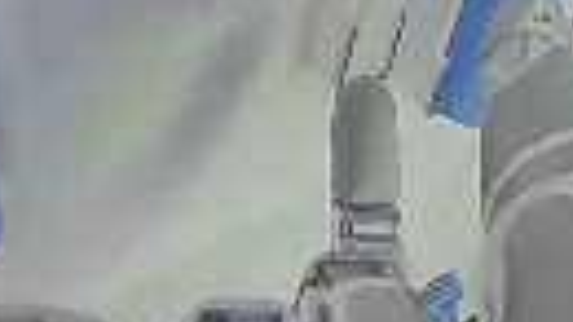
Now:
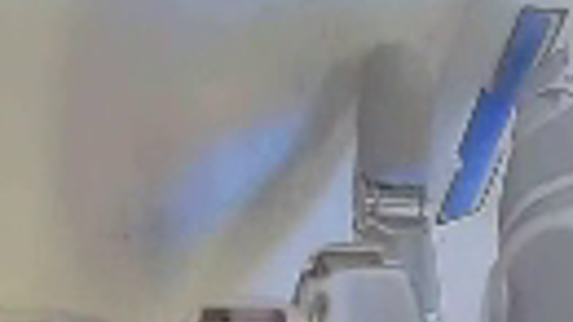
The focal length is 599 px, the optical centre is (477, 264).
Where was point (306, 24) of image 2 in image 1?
out of view
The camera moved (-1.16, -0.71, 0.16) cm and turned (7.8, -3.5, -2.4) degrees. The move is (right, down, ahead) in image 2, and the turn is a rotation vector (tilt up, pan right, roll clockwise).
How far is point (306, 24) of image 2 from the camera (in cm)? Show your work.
In image 1: out of view, so can't triangulate
Depth by eye ≈ 10.2 cm
